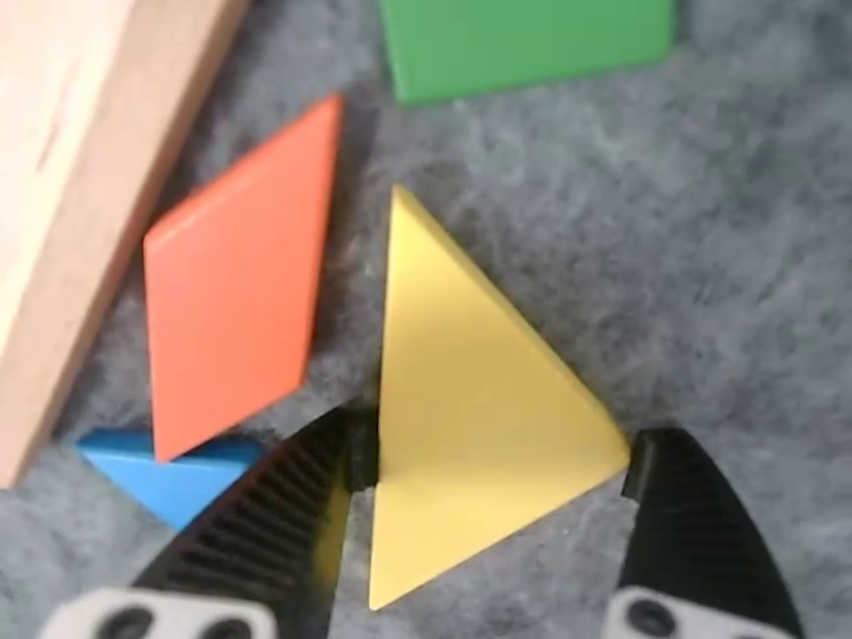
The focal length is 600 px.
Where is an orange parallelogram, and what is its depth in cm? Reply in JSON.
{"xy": [241, 285], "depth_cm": 9.7}
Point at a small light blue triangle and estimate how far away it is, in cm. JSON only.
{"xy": [167, 471], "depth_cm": 12.0}
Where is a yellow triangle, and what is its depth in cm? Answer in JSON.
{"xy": [466, 401], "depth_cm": 10.9}
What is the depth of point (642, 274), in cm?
10.3
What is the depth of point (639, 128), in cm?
9.2
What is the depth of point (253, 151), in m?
0.096
